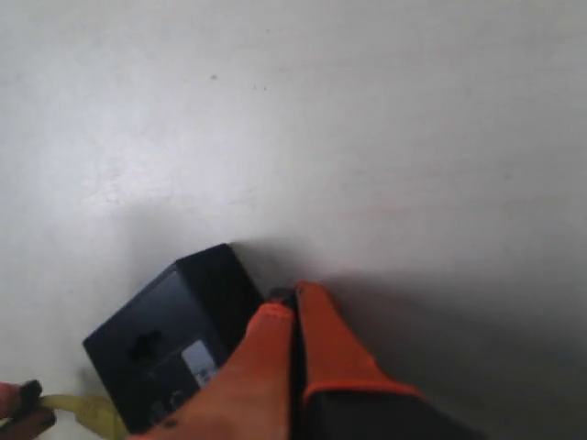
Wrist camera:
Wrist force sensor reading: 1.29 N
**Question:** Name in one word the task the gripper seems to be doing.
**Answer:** Grasping

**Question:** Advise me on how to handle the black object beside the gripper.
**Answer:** Center the jaws over its opposite flat sides and close them gently so it doesn't twist or slip.

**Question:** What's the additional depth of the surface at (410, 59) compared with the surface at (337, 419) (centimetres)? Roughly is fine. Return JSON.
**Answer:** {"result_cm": 5}

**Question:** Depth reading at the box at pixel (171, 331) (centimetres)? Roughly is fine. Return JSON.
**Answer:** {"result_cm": 12}

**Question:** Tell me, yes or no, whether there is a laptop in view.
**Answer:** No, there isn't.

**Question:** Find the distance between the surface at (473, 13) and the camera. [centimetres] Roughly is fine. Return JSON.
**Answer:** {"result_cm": 11}

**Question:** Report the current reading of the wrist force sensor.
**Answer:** The wrist force sensor reads 1.29 N.

